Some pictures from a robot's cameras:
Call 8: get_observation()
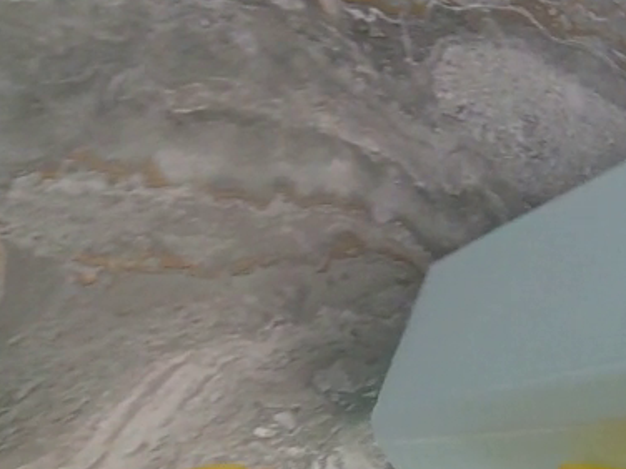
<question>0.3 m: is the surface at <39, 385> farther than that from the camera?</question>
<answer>No.</answer>
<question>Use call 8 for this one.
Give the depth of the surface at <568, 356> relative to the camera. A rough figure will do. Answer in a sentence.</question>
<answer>Along the camera's viewing axis, the surface at <568, 356> is 0.09 m out.</answer>
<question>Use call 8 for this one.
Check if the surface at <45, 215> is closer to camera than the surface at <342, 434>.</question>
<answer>Yes.</answer>
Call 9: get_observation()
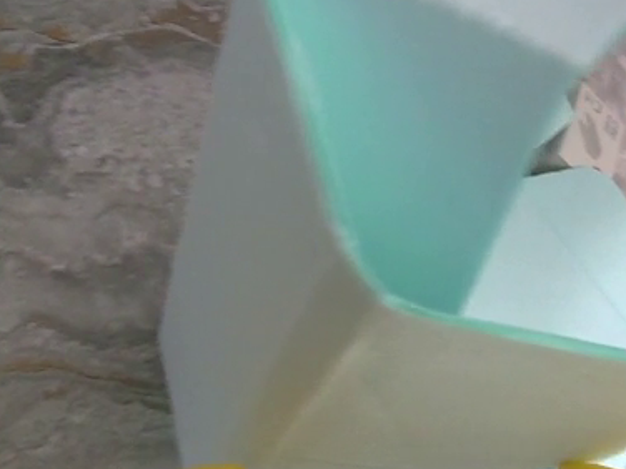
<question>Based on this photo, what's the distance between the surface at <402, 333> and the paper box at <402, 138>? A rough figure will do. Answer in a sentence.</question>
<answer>The estimated distance from the paper box at <402, 138> to the surface at <402, 333> is 0.02 m.</answer>
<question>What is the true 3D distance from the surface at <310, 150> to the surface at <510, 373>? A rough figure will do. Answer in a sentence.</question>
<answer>The 3D distance between the surface at <310, 150> and the surface at <510, 373> comes to 0.03 m.</answer>
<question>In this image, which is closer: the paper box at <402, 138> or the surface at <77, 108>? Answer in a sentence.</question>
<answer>Looking at the paper box at <402, 138> and the surface at <77, 108>, what sits nearer the lens is the paper box at <402, 138>.</answer>
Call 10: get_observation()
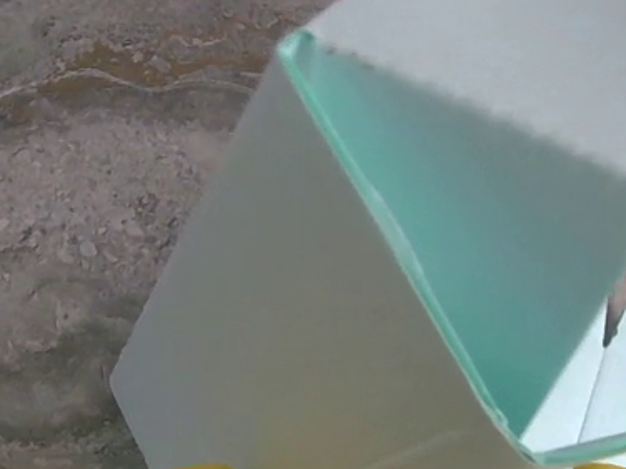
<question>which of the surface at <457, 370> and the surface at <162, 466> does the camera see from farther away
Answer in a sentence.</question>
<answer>Of the surface at <457, 370> and the surface at <162, 466>, the one farther from the camera is the surface at <162, 466>.</answer>
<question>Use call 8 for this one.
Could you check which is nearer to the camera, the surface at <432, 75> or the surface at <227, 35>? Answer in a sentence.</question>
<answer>Between the surface at <227, 35> and the surface at <432, 75>, the nearer to the camera turns out to be the surface at <227, 35>.</answer>
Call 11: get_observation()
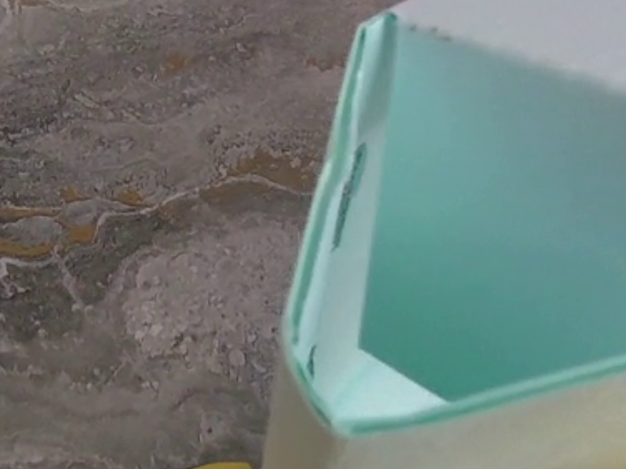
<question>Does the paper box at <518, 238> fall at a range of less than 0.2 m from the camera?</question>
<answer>Yes.</answer>
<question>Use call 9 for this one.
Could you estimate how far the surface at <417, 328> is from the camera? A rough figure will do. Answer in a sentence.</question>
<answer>The camera is separated from the surface at <417, 328> by 0.06 m.</answer>
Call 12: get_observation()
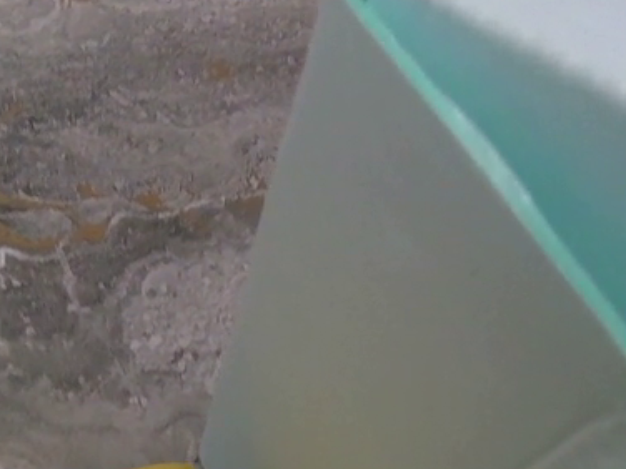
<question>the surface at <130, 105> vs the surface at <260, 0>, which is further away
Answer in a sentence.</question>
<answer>Looking at the surface at <130, 105> and the surface at <260, 0>, the one further back is the surface at <260, 0>.</answer>
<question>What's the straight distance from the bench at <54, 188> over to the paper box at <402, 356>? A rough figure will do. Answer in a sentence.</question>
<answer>The actual distance between the bench at <54, 188> and the paper box at <402, 356> is close to 0.11 m.</answer>
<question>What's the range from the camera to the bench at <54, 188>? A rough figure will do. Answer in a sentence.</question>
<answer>In camera coordinates, the bench at <54, 188> has a depth of 0.15 m.</answer>
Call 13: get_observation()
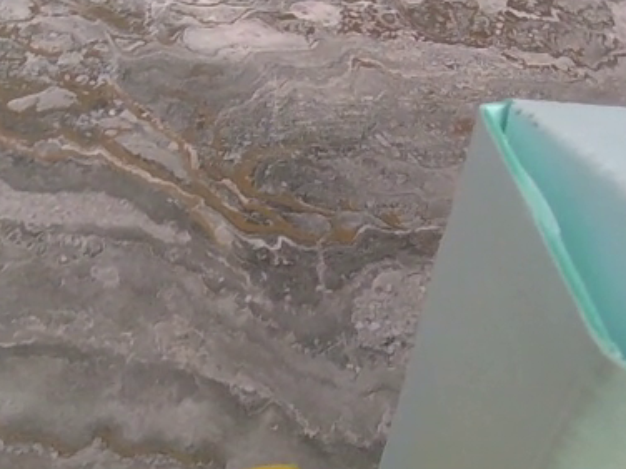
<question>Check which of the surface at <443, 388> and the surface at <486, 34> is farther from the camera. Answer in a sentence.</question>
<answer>Looking at the surface at <443, 388> and the surface at <486, 34>, the one further back is the surface at <486, 34>.</answer>
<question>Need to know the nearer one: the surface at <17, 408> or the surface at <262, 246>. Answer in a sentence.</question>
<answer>From the camera's viewpoint, the closer of the surface at <17, 408> and the surface at <262, 246> is the surface at <17, 408>.</answer>
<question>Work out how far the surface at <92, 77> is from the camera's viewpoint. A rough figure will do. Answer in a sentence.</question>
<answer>From the viewpoint of this photo, the surface at <92, 77> is 0.19 m away.</answer>
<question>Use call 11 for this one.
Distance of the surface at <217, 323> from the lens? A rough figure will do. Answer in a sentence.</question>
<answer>The camera's distance to the surface at <217, 323> comes out to 0.16 m.</answer>
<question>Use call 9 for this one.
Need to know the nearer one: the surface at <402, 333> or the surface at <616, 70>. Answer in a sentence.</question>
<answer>The surface at <402, 333> and the surface at <616, 70> differ in depth, and the closer of them is the surface at <402, 333>.</answer>
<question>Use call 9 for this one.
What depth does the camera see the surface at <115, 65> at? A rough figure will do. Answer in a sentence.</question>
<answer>The estimated depth of the surface at <115, 65> from the camera is 0.19 m.</answer>
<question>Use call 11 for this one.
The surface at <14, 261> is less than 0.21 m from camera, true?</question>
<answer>Yes.</answer>
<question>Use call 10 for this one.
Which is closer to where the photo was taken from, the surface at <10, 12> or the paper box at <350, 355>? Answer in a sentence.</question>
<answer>In the depth comparison of the surface at <10, 12> and the paper box at <350, 355>, the closer one is the paper box at <350, 355>.</answer>
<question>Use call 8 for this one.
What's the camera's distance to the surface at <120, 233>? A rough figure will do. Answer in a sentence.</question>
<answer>From where the picture was taken, the surface at <120, 233> is about 0.14 m away.</answer>
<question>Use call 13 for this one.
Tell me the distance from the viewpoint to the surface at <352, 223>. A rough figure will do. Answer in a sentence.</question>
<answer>Along the camera's viewing axis, the surface at <352, 223> is 0.18 m out.</answer>
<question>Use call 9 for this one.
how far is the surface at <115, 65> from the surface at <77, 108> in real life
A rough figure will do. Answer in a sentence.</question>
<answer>Going straight from the surface at <77, 108> to the surface at <115, 65> covers 0.02 m.</answer>
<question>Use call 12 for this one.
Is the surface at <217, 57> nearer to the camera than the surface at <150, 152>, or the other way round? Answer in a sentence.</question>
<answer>From the camera's viewpoint, the closer of the surface at <150, 152> and the surface at <217, 57> is the surface at <150, 152>.</answer>
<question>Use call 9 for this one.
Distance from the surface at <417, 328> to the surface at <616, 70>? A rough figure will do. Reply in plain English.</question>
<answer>Straight-line distance, the surface at <616, 70> to the surface at <417, 328>: 0.33 m.</answer>
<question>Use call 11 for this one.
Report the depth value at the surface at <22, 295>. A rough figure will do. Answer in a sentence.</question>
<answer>The surface at <22, 295> has a depth from the camera of 0.14 m.</answer>
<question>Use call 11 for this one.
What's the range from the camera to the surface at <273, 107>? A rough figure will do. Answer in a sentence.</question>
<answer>The z-distance from the camera to the surface at <273, 107> is 0.20 m.</answer>
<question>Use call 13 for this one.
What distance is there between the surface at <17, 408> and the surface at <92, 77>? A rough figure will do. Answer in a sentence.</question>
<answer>In the real scene, the surface at <17, 408> and the surface at <92, 77> are separated by 0.10 m, point to point.</answer>
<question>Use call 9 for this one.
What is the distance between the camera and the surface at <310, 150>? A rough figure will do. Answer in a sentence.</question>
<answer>Along the camera's viewing axis, the surface at <310, 150> is 0.07 m out.</answer>
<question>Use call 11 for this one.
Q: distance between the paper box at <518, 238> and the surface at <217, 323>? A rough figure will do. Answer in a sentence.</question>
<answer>A string stretched from the paper box at <518, 238> to the surface at <217, 323> would measure 0.10 m.</answer>
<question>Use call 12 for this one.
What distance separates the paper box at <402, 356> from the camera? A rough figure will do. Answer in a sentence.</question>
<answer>The scene depth at the paper box at <402, 356> is 0.06 m.</answer>
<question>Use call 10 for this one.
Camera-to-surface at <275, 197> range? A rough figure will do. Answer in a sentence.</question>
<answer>The surface at <275, 197> appears at a camera distance of 0.07 m.</answer>
